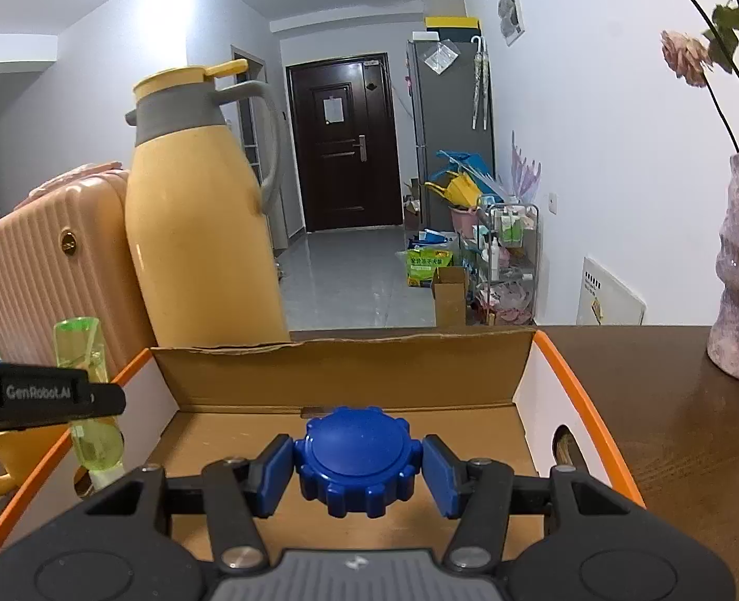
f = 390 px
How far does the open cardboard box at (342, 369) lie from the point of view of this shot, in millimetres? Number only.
297

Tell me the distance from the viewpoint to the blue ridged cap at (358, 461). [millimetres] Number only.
124

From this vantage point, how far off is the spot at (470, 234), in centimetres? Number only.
234.7

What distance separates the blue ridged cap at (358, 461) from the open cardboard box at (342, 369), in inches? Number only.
6.8

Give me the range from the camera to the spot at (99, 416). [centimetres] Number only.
13.2

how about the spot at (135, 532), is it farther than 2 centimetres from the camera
Yep.

